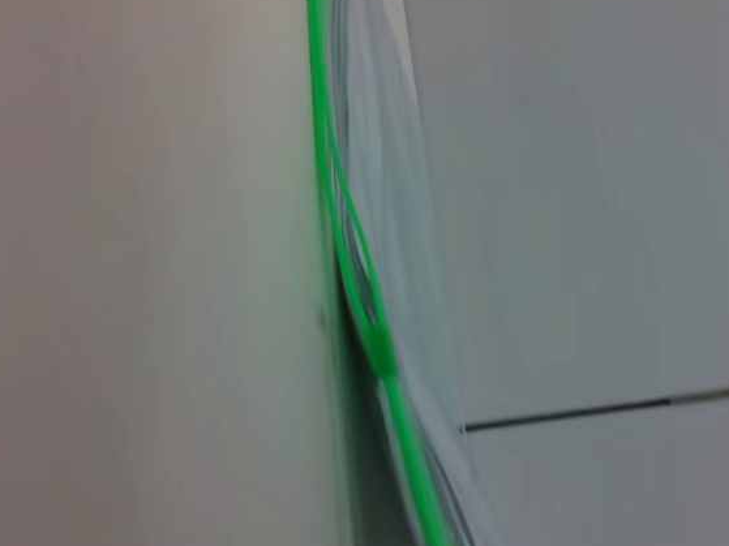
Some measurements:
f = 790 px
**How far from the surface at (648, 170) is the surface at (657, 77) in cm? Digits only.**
6.2

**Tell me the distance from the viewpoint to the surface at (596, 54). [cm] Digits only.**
50.8

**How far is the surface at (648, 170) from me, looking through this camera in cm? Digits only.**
47.7

